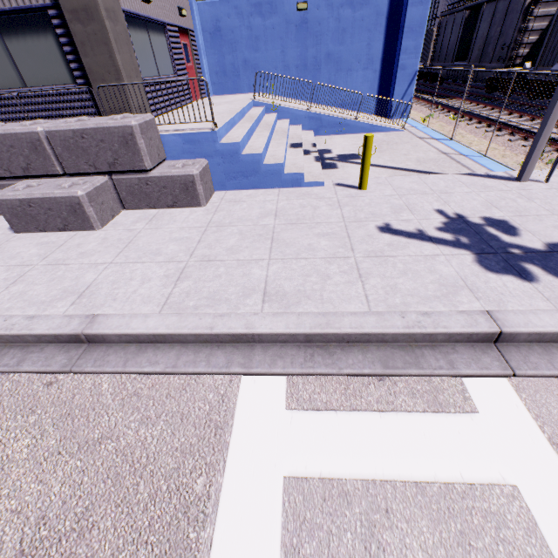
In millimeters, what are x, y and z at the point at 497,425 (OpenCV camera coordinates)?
(2041, 1365, 2607)

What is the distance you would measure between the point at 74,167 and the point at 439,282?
24.5 ft

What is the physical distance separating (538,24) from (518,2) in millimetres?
1576

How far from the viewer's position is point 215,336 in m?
3.43

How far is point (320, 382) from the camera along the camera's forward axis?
10.1ft

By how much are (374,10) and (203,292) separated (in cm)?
1544

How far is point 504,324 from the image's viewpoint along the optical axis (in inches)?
125

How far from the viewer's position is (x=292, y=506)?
2.22 meters

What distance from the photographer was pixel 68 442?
2730mm

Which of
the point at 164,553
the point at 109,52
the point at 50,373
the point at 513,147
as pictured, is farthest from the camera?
the point at 513,147

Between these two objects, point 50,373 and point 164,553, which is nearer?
point 164,553

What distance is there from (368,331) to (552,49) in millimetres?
19042

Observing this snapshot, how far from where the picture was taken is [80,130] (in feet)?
18.4

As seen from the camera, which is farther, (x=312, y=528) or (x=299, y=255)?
(x=299, y=255)

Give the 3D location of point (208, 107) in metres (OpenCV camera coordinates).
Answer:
(-2.60, -6.35, 10.34)

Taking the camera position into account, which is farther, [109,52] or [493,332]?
[109,52]

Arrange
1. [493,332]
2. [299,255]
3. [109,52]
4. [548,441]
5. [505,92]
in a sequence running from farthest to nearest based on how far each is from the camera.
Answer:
[505,92], [109,52], [299,255], [493,332], [548,441]

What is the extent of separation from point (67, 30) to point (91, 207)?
4918mm

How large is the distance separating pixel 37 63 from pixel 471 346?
37.5ft

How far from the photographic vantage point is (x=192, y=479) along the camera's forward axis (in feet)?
7.92

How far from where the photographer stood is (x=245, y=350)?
3.38 meters

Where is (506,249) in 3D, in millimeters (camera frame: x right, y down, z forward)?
(3558, -458, 4371)

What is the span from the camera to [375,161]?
8.77m
